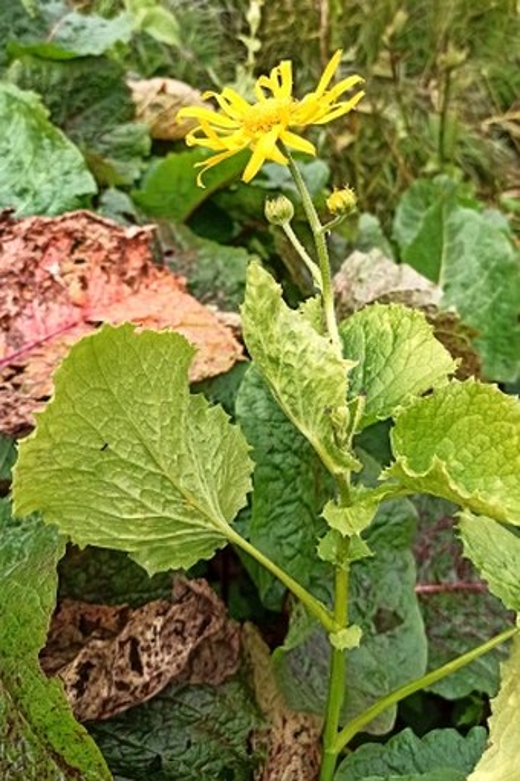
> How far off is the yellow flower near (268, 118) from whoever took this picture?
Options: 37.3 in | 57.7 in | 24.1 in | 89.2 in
24.1 in
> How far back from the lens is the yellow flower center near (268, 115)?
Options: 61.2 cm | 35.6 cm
61.2 cm
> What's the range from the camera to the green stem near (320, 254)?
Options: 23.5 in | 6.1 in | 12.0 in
23.5 in
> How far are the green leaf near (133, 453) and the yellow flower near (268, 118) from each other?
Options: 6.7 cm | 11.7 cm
11.7 cm
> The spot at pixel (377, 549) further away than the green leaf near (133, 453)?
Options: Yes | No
Yes
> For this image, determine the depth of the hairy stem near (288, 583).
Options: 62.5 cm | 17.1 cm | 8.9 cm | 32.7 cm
62.5 cm
